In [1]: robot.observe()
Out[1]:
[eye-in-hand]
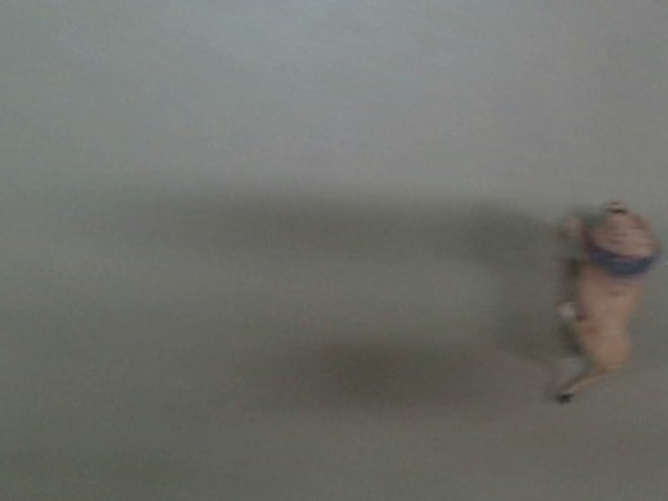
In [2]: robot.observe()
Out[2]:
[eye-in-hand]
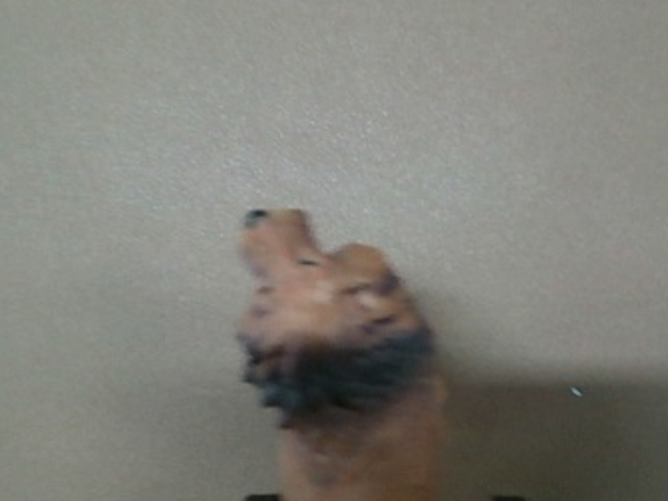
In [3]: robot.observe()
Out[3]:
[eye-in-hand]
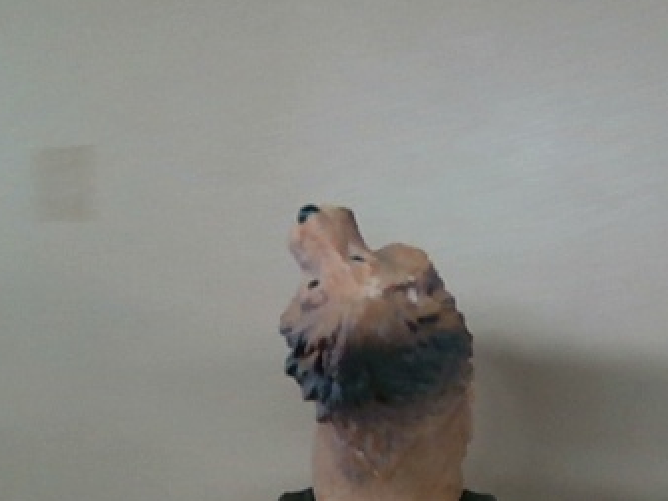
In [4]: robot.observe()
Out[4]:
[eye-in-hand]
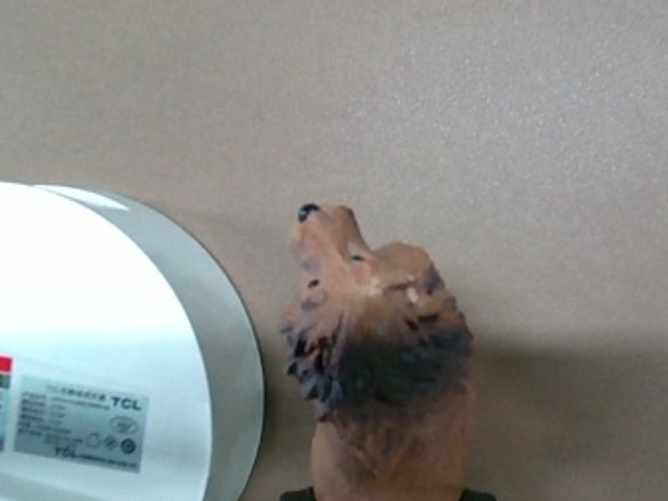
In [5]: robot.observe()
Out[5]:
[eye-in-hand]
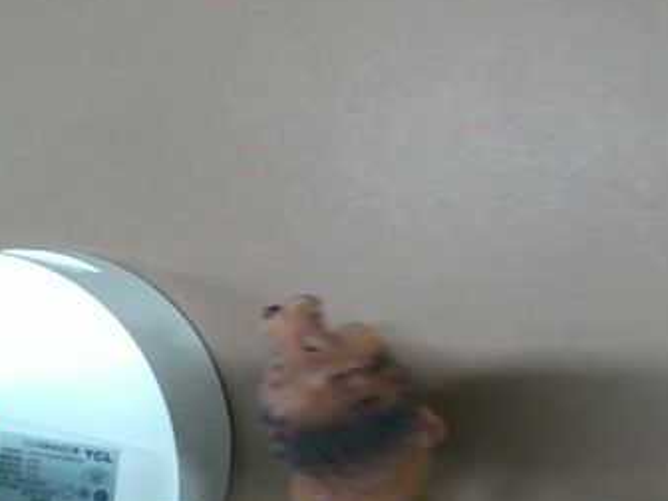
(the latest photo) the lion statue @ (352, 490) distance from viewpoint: 0.17 meters
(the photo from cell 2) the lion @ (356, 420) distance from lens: 0.13 meters
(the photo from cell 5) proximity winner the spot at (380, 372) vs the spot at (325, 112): the spot at (380, 372)
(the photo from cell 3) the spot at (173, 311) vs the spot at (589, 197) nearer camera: the spot at (589, 197)
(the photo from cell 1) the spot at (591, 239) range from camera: 0.38 meters
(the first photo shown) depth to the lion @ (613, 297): 0.39 meters
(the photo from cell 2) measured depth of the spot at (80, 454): 0.20 meters
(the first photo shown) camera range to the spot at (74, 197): 0.43 meters
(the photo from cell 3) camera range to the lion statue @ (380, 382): 0.13 meters
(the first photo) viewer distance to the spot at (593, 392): 0.45 meters
